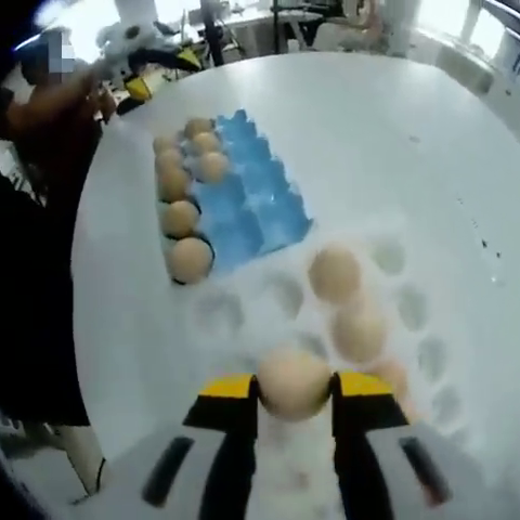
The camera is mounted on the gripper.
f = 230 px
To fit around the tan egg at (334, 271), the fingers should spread 4 cm.
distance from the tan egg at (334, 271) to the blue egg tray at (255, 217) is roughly 9 cm
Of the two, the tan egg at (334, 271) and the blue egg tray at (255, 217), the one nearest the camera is the tan egg.
